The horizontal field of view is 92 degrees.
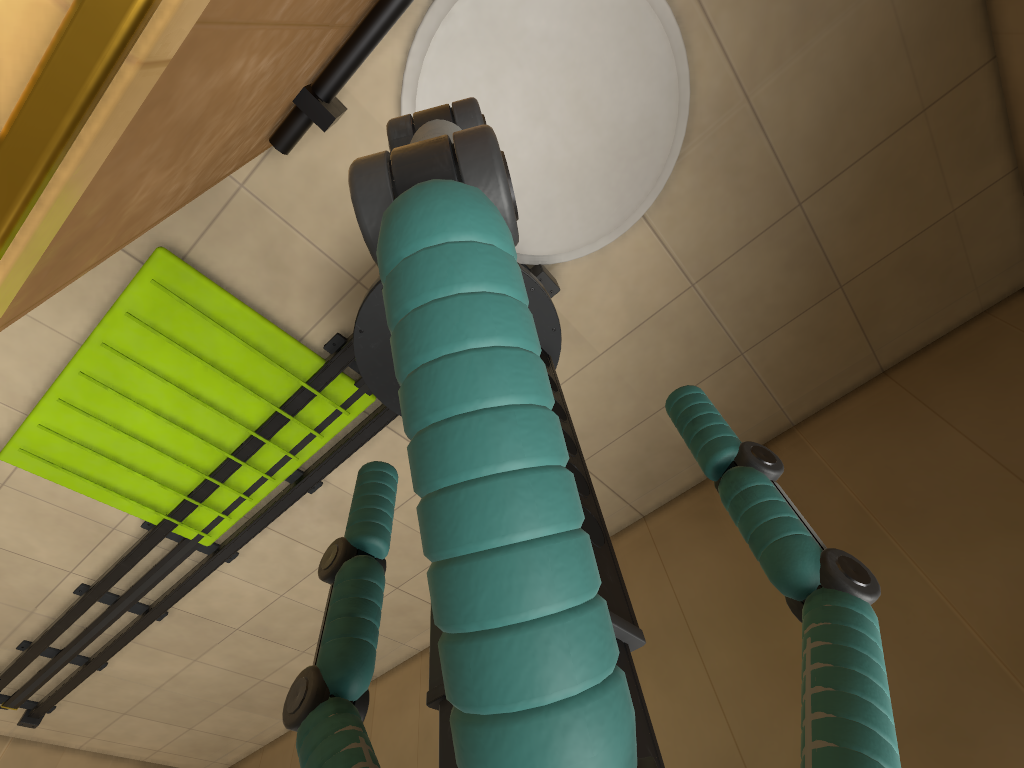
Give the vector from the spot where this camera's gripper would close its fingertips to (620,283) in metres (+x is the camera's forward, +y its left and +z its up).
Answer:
(1.092, -0.279, 0.250)

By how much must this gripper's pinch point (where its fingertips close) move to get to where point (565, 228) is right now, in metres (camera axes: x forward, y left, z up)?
(0.973, -0.125, 0.353)

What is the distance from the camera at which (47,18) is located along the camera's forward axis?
7.29 inches

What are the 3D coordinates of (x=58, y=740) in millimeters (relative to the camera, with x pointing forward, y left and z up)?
(2324, 2127, -1672)

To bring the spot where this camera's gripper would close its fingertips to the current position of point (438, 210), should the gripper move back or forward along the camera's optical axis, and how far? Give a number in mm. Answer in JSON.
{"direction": "back", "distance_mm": 125}

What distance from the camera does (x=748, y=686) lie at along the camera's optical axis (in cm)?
130.4

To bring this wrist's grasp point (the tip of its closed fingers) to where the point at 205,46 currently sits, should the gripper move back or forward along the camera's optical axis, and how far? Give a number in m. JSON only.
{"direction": "forward", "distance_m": 0.136}

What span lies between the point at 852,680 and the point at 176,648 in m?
2.571

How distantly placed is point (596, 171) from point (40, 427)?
5.047 ft

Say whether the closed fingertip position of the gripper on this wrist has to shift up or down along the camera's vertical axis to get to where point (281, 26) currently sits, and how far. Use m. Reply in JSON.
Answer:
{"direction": "up", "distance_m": 0.298}

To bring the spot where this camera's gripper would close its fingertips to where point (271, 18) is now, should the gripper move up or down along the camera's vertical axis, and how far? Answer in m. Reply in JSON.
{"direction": "up", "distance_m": 0.276}

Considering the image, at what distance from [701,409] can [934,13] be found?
136.1 cm

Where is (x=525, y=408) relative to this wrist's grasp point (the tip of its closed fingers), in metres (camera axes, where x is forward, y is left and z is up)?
(-0.130, -0.002, -0.010)

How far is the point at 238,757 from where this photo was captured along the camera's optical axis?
2647 mm

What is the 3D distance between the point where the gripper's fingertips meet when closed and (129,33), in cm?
18.3

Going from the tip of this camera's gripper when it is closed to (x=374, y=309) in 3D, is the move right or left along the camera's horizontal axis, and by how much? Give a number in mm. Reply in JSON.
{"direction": "left", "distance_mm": 267}

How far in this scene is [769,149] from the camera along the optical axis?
111.5cm

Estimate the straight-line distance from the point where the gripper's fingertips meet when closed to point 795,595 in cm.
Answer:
10.8

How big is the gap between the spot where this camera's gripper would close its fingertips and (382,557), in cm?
8.0

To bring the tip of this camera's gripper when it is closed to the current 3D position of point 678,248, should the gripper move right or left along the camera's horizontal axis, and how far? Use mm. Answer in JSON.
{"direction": "right", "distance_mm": 414}
